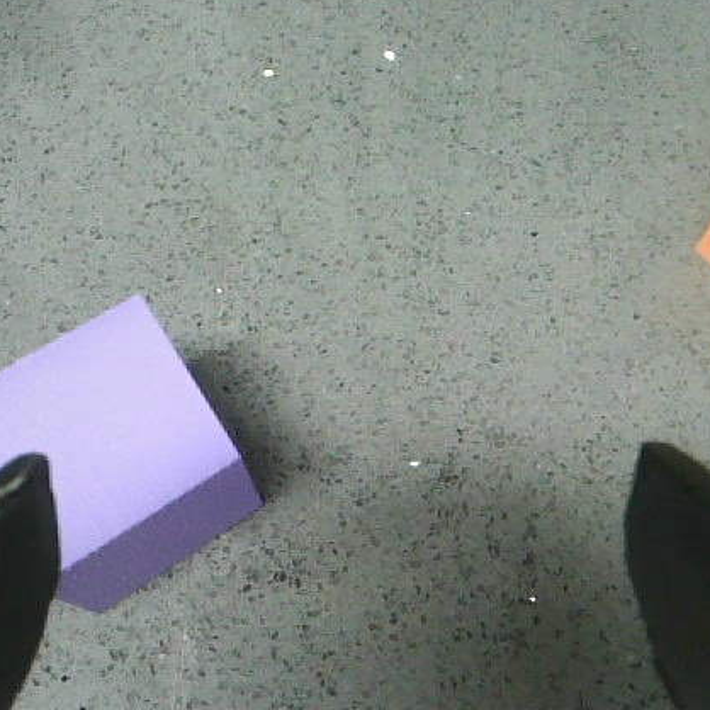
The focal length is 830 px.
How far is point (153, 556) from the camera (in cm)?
24.7
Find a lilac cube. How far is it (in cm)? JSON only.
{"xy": [150, 479], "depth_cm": 22.3}
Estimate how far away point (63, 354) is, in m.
0.239
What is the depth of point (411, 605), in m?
0.263
